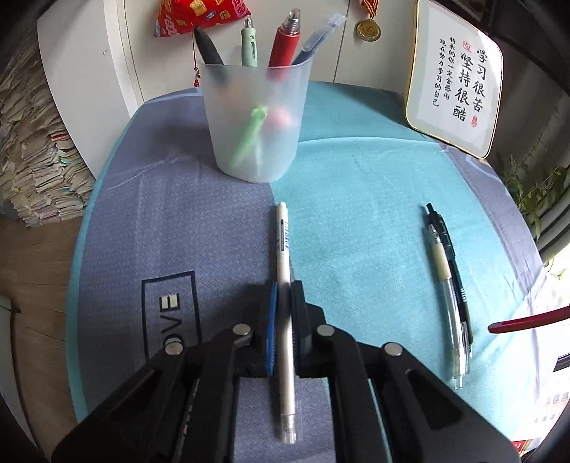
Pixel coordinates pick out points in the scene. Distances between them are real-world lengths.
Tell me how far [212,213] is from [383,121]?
9.78 inches

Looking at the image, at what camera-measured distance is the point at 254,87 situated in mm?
102

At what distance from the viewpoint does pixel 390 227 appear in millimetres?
159

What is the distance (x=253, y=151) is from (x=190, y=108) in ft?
0.550

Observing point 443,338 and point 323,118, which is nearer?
point 443,338

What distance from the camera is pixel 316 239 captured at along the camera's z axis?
148 millimetres

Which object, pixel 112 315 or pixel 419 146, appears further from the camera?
pixel 419 146

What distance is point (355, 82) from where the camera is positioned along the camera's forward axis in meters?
0.487

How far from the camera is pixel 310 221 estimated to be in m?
0.155

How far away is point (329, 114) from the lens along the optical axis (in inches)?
9.46

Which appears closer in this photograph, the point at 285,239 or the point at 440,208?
the point at 285,239

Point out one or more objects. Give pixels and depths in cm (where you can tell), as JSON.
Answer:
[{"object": "clear pen", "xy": [445, 289]}, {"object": "round worktop", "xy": [356, 185], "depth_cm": 17.9}, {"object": "frosted plastic pen cup", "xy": [254, 119], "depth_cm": 12.3}, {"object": "white pen", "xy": [285, 285], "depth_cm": 12.4}, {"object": "black pen", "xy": [450, 263], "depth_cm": 14.0}]

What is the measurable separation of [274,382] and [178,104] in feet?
1.080

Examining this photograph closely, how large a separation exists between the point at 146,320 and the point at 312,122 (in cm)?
24.3

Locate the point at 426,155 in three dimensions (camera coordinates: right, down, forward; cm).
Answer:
(17.4, -9.5, 21.9)

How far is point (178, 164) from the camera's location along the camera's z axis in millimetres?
175

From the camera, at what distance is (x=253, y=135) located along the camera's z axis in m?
0.134

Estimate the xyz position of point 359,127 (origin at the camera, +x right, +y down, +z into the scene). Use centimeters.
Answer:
(8.7, -12.6, 23.0)
